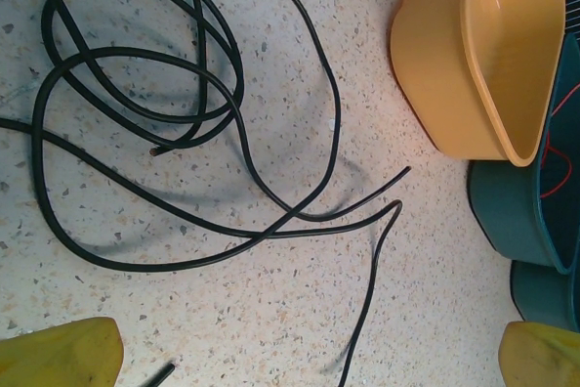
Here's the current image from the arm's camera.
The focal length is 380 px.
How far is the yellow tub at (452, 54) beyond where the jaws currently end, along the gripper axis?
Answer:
Around 18.6 cm.
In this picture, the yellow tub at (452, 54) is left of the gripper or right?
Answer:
Right.
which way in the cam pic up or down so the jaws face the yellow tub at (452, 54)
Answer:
Up.
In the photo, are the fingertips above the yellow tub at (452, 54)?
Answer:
No.
